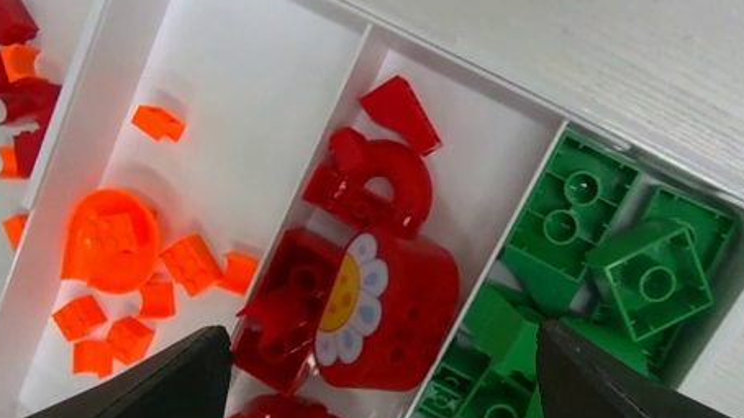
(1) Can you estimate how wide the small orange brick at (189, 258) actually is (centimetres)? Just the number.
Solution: 1.9
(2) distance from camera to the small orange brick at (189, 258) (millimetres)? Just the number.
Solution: 284
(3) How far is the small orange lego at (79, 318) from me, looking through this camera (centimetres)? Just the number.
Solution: 30.3
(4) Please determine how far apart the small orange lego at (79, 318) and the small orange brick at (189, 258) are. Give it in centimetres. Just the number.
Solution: 6.8
